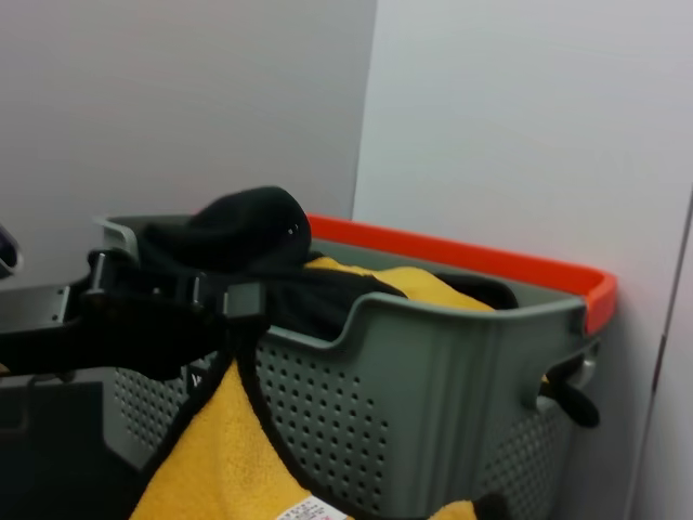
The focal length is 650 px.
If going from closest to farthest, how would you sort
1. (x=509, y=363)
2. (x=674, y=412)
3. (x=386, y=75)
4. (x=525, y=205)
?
1. (x=509, y=363)
2. (x=674, y=412)
3. (x=525, y=205)
4. (x=386, y=75)

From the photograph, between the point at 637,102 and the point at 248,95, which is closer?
the point at 637,102

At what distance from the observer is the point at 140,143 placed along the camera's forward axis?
2.080 ft

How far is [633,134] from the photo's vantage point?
0.503 metres

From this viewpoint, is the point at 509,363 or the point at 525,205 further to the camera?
the point at 525,205

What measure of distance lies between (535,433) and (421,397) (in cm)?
11.2

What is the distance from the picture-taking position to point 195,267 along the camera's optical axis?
1.499ft

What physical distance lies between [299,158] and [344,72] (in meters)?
0.108

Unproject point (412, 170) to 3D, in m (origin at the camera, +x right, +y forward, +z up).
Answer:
(0.062, 0.696, 0.097)

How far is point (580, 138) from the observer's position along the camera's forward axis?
54.2 centimetres

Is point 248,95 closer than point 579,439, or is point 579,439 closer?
point 579,439

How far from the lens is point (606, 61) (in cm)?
52.4

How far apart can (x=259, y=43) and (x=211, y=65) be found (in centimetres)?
5.5

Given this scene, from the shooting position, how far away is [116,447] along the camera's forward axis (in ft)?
1.676

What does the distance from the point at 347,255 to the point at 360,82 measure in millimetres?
251

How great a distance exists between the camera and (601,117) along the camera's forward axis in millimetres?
527

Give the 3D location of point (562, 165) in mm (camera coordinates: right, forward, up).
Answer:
(176, 555, 82)

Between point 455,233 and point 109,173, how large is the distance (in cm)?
33.7

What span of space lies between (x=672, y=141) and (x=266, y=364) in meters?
0.331

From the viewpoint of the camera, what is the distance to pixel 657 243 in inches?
19.10

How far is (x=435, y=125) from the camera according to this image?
0.669 m

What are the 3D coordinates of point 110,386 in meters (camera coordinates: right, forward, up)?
(-0.185, 0.505, -0.095)

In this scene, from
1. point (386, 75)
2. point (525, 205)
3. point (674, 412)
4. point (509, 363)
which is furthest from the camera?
point (386, 75)
